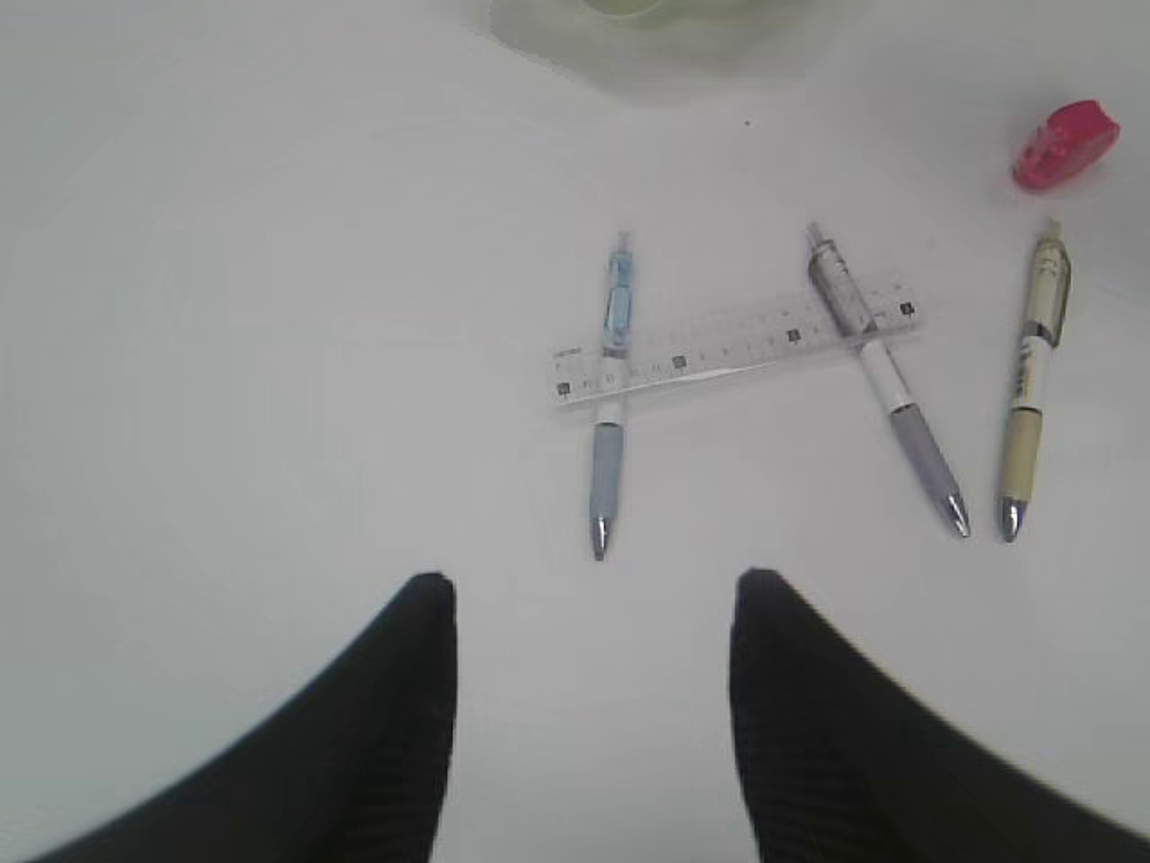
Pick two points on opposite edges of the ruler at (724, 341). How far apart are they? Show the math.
True size ≈ 15.9 cm
Opposite edges: (549, 377), (917, 302)
Size in the image = √((917 - 549)² + (377 - 302)²) = 376 px
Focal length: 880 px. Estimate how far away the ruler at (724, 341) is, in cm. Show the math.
Distance = focal length · true size / size in the image = 880 · 15.9 / 376 = 37.2 cm
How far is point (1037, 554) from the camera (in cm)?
34.6
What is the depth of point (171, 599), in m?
0.354
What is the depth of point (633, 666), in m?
0.336
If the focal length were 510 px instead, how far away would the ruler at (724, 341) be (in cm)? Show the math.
Distance = focal length · true size / size in the image = 510 · 15.9 / 376 = 21.6 cm
